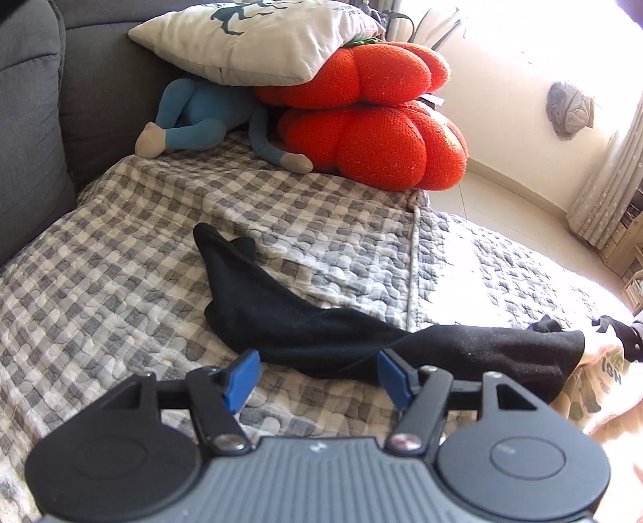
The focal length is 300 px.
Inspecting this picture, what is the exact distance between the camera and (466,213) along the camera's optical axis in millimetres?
1413

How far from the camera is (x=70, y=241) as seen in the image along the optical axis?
27.1 cm

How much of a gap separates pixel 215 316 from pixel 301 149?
0.325 m

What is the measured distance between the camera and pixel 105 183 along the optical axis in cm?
33.5

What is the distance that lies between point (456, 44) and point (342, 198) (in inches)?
81.01

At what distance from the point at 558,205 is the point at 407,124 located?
233.3 cm

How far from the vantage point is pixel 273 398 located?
20.7cm

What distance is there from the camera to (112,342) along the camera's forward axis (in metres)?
0.213

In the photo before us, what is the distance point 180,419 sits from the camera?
181 millimetres

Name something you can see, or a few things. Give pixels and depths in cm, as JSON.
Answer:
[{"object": "checked quilt", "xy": [120, 262], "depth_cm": 27.6}, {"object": "pale pillow", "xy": [249, 36], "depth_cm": 32.9}, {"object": "blue plush toy", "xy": [193, 117], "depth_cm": 42.8}, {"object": "black garment", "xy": [281, 317], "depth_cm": 24.1}]

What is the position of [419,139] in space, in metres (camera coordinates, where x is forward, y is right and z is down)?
(0.400, 0.155, -0.217)

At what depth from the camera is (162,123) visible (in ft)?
1.329

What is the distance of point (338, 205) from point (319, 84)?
0.636 feet

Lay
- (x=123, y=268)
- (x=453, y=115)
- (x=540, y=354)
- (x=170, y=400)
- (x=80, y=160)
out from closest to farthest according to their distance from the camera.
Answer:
(x=170, y=400), (x=540, y=354), (x=123, y=268), (x=80, y=160), (x=453, y=115)

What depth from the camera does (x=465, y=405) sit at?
83 mm

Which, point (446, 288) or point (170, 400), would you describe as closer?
point (170, 400)

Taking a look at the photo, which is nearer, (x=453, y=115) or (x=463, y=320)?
(x=463, y=320)

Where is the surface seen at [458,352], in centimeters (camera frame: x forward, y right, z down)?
(19.3, 10.0, 4.9)
